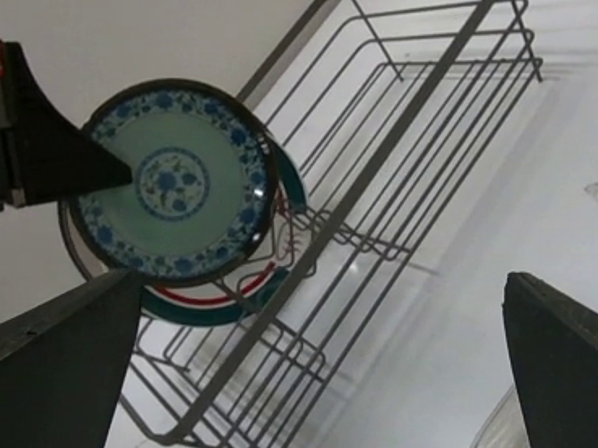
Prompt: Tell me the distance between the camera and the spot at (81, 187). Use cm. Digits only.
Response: 43

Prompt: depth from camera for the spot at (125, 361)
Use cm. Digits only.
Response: 14

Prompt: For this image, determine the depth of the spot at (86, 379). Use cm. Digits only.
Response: 12

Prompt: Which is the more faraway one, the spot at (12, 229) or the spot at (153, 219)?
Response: spot at (12, 229)

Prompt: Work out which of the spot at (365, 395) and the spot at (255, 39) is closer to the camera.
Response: spot at (365, 395)

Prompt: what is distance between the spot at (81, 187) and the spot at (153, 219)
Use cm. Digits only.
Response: 6

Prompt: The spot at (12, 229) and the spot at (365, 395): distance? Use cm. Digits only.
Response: 51

